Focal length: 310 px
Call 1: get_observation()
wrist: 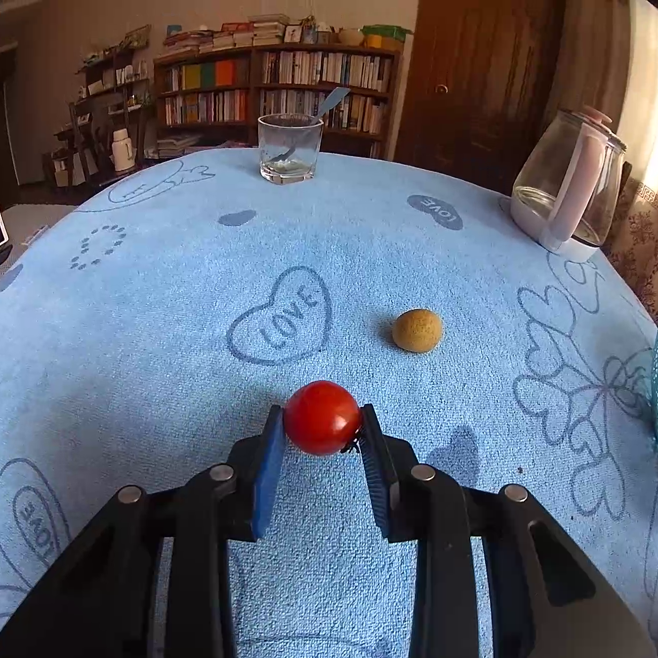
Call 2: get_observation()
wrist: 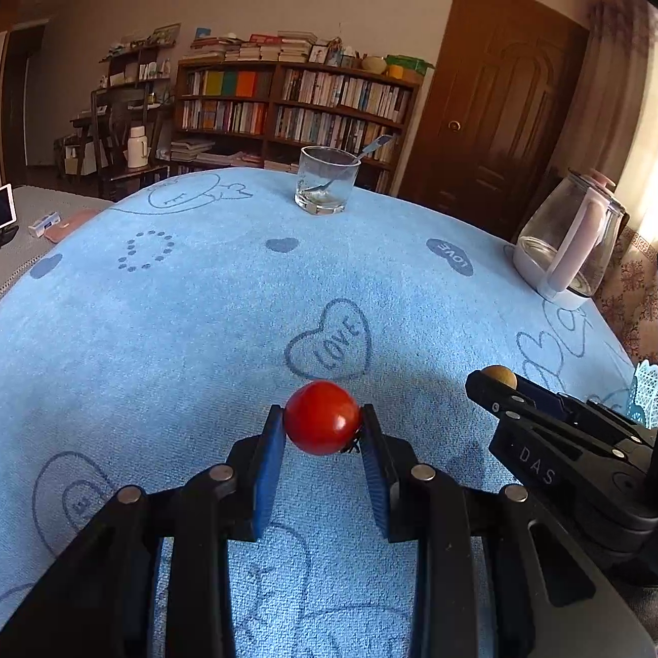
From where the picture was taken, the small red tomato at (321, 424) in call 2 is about 105 mm away.
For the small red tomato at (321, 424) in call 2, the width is 28 mm.
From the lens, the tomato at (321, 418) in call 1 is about 106 mm away.
